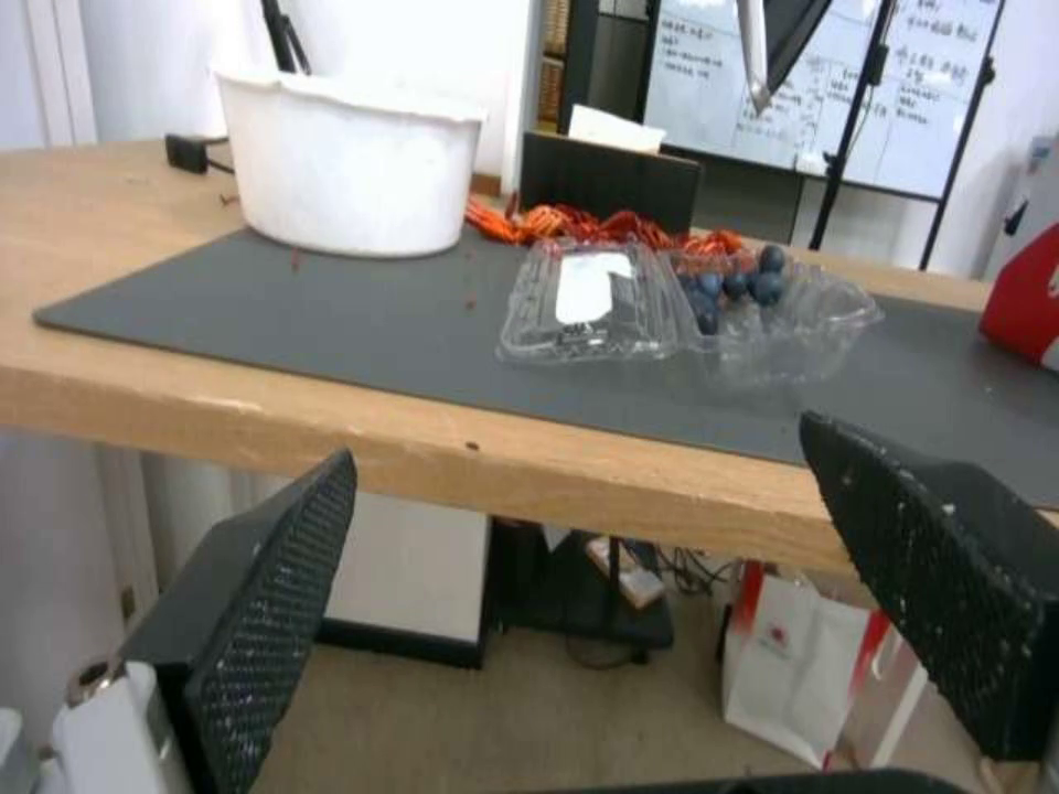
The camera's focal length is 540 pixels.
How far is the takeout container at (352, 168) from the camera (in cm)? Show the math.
True span ≈ 18.5 cm
Edge pixels: (232, 149), (469, 188)
Span in the image = √((469 - 232)² + (188 - 149)²) = 240 px
Depth = focal length · true span / span in the image = 540 · 18.5 / 240 = 41.6 cm
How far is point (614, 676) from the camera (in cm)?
118.1
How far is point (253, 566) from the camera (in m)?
0.078
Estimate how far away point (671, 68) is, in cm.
230.3
